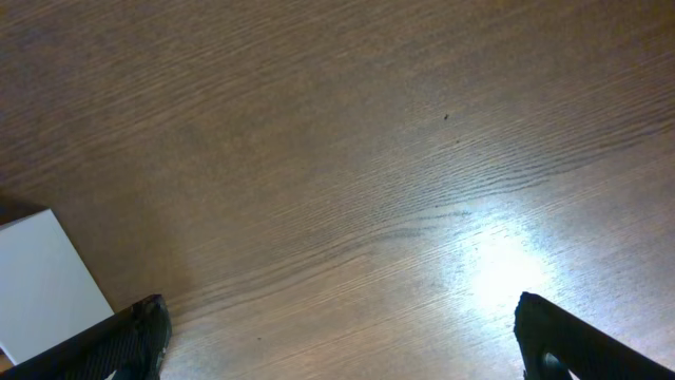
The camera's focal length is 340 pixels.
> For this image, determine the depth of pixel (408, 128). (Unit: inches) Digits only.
11.3
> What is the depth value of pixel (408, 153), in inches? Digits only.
11.6
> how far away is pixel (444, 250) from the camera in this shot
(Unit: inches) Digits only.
12.6
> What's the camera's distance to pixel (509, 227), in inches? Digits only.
12.6
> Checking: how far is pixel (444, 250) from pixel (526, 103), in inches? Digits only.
5.8
